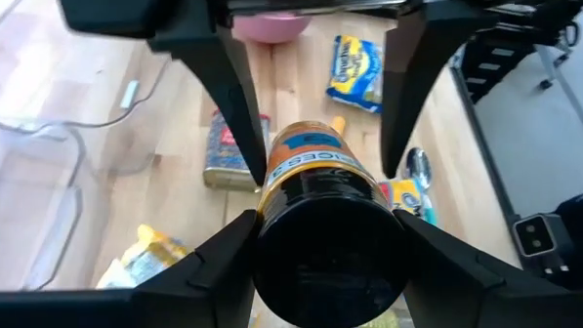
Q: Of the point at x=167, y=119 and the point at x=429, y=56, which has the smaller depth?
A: The point at x=429, y=56.
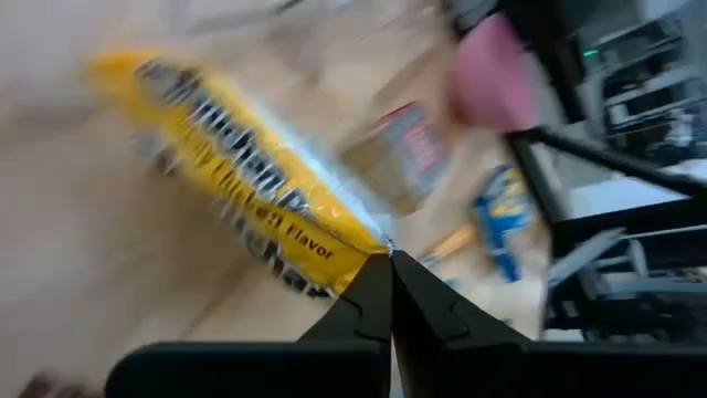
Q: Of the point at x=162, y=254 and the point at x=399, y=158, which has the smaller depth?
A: The point at x=162, y=254.
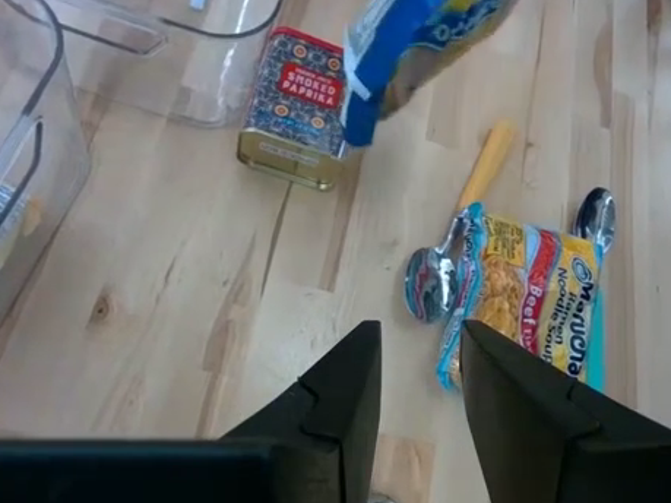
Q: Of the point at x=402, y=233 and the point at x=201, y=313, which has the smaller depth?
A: The point at x=201, y=313.
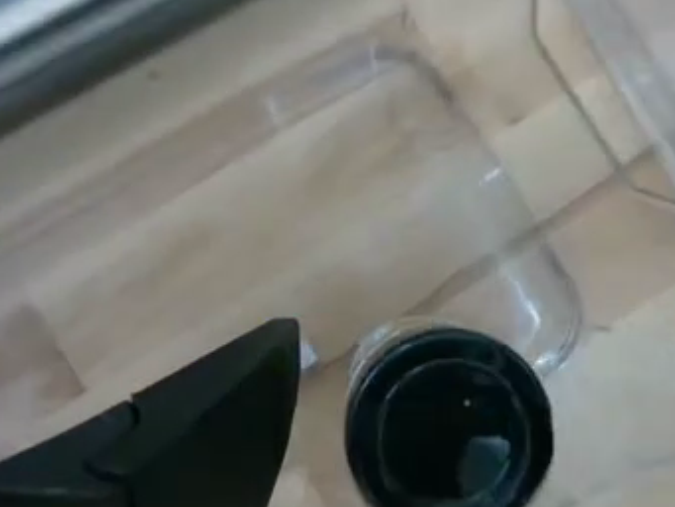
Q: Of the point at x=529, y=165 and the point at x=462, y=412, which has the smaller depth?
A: The point at x=462, y=412.
